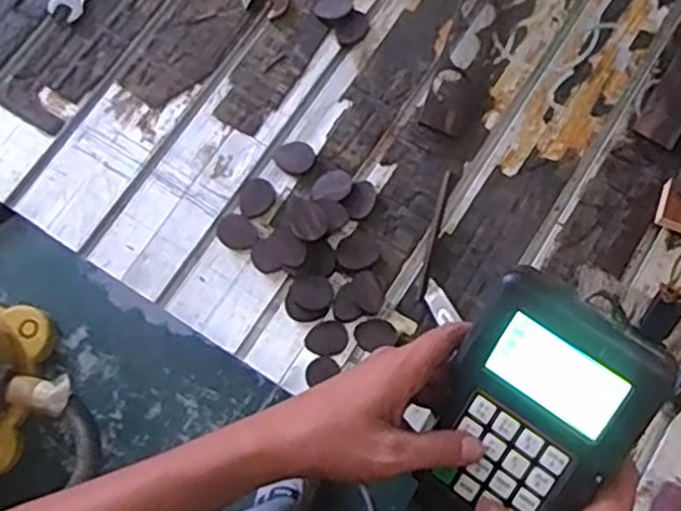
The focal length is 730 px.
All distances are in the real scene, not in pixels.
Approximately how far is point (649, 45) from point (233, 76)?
47.9 centimetres

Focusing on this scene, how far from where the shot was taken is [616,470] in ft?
1.318

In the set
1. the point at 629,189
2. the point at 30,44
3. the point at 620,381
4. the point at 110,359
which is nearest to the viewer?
the point at 620,381

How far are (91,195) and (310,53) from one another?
0.940 ft

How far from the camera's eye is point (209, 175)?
81.6 centimetres

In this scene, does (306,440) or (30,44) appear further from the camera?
(30,44)

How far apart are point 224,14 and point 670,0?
52.1 cm

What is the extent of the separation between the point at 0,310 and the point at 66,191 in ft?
2.631

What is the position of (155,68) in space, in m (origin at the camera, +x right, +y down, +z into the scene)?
(-0.206, -0.212, 0.849)

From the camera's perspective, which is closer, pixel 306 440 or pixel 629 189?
pixel 306 440

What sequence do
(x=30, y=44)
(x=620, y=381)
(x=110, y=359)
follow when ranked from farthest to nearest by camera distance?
(x=110, y=359) > (x=30, y=44) > (x=620, y=381)

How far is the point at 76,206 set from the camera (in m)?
0.817

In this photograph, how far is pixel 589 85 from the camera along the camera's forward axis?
807mm

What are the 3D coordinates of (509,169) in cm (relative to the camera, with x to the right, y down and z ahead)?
(18.7, -9.5, 79.3)

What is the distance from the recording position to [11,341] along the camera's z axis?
1476 mm

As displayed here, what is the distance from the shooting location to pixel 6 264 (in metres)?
1.613

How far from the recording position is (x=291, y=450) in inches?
15.78

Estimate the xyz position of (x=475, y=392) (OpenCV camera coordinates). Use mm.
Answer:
(78, 79, 419)

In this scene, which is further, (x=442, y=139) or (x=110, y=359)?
(x=110, y=359)

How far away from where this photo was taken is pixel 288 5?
85.1 centimetres

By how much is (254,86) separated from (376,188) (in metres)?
0.183

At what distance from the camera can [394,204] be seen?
0.783 m

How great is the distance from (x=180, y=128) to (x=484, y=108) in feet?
1.109
